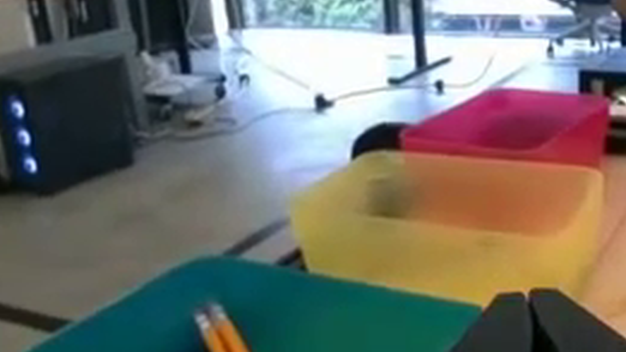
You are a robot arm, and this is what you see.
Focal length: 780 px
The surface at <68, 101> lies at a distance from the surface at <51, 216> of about 0.50 m.
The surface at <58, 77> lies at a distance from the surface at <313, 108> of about 1.31 m.
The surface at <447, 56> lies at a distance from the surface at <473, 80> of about 0.46 m.
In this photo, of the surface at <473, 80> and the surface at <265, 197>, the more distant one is the surface at <473, 80>.
